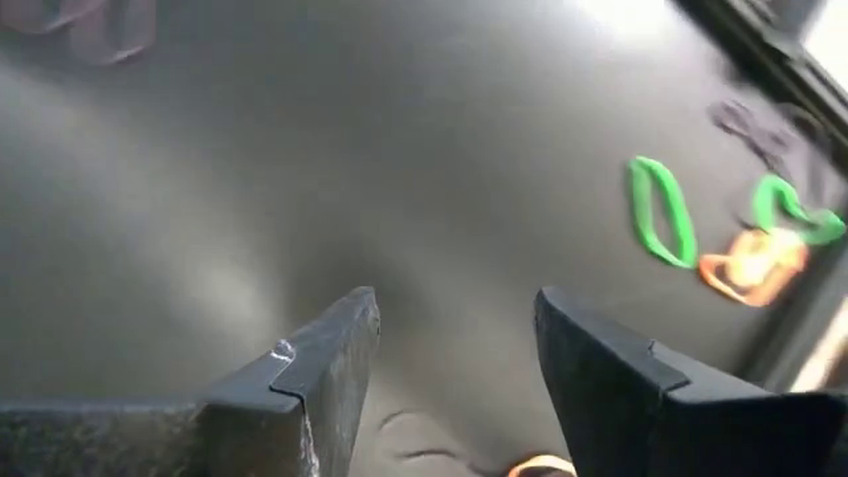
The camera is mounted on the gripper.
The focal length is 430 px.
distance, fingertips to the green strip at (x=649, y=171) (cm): 24.5
